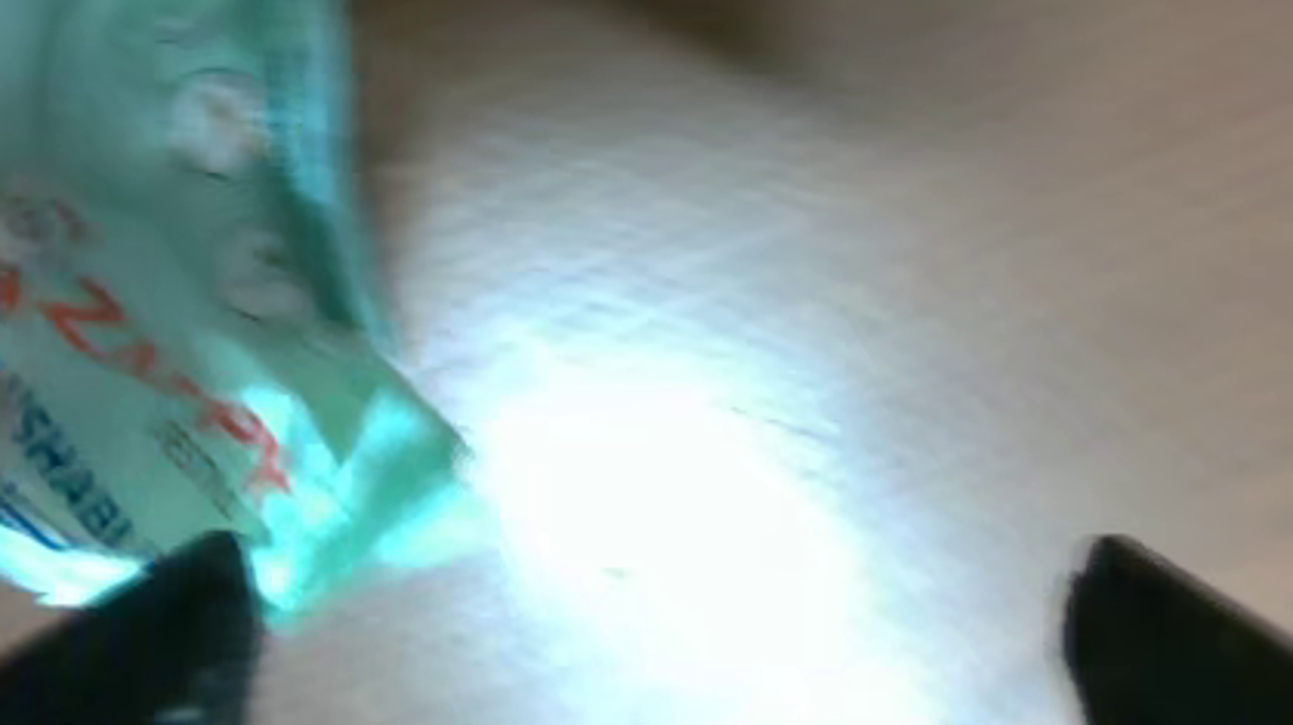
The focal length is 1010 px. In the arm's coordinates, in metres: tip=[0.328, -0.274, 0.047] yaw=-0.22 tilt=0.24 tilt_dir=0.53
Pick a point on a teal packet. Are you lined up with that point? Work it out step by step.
Teal packet: at (35, 1)
Where the gripper would land: (583, 364)
Offset right in the image ≈ -0.052 m
Offset up in the image ≈ 0.054 m
Image right, in the arm's axes = (cos(yaw), sin(yaw)) = (cos(-0.22), sin(-0.22)) = (0.976, -0.218)
Image up, in the arm's axes = (-sin(yaw), cos(yaw)) = (0.218, 0.976)
Move = offset right · image right + offset up · image up = -0.052 · (0.976, -0.218) + 0.054 · (0.218, 0.976) = (-0.039, 0.064) m
Target = tip + move = (0.328, -0.274) + (-0.039, 0.064) = (0.289, -0.210) m
Distance to move = √((-0.039)² + 0.064²) = 0.075 m
Lined up (within 0.02 m)? 0.075 ≥ 0.02, so no
